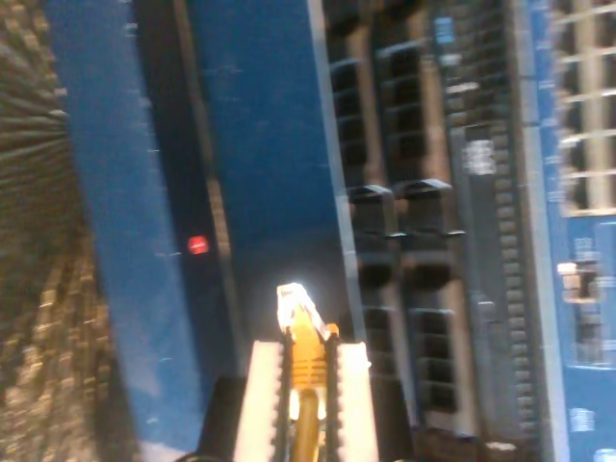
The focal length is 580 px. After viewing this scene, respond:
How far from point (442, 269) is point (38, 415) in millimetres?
185

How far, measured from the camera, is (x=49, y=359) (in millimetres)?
261

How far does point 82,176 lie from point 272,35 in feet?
0.68

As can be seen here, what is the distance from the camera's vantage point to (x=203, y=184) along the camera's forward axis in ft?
1.11

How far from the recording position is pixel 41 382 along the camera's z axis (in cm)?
25.8

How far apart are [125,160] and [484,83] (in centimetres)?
20.8

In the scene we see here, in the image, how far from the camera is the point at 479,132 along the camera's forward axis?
228mm

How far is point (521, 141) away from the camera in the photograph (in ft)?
0.73

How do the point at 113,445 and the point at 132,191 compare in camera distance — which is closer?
the point at 113,445

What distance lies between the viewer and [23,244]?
0.837 ft

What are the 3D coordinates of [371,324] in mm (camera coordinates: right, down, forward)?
(26, 44, 273)

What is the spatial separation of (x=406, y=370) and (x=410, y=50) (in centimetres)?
13.9

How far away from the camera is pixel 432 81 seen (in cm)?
23.3

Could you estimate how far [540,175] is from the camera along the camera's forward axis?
0.742 ft

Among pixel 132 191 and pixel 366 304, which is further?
pixel 132 191

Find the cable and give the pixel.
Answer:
(305,362)

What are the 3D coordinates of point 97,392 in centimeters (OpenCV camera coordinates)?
(-10.2, 7.7, 27.8)
